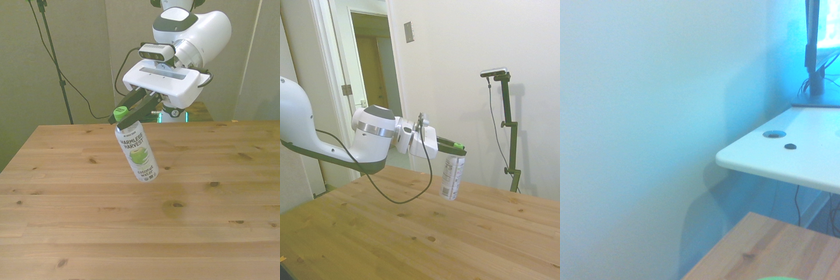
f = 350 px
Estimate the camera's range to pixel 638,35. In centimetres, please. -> ~75.9 centimetres
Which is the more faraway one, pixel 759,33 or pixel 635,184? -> pixel 759,33
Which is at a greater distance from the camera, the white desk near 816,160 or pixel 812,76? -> pixel 812,76
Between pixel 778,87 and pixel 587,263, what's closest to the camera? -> pixel 587,263
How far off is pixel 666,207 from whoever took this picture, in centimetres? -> ~93.2 centimetres
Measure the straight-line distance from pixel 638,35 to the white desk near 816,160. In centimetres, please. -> ~50.8 centimetres
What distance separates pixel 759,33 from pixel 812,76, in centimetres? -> ~29.8 centimetres
